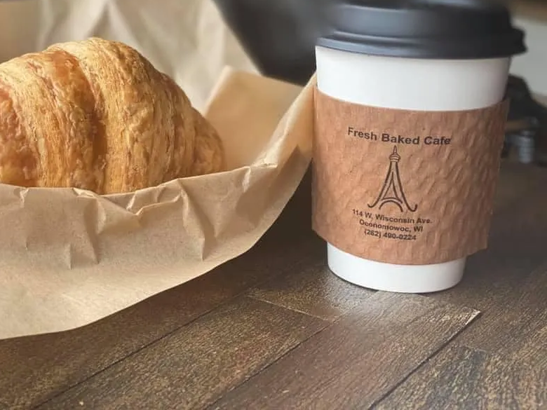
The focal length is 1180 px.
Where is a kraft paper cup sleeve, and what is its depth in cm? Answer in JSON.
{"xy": [405, 179], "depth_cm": 51.2}
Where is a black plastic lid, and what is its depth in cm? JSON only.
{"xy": [423, 26], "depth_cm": 48.9}
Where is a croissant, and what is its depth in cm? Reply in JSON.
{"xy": [66, 125], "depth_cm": 52.9}
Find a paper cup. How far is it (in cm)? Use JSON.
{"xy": [413, 86], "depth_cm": 50.0}
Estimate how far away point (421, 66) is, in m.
0.495
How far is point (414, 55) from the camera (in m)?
0.490
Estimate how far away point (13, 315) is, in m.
0.475
